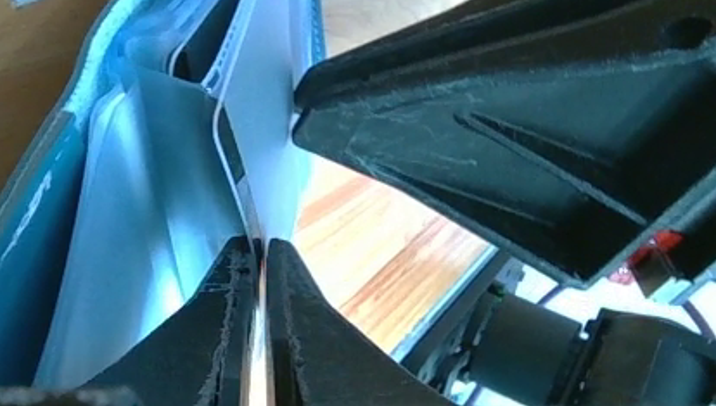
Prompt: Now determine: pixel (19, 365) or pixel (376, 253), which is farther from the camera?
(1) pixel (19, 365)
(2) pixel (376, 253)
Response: (2) pixel (376, 253)

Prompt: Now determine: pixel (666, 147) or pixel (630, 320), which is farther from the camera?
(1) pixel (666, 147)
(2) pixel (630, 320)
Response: (2) pixel (630, 320)

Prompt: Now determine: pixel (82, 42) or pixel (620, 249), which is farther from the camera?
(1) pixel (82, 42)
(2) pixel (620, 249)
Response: (2) pixel (620, 249)

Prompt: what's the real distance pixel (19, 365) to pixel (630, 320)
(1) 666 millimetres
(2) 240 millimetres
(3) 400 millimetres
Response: (3) 400 millimetres

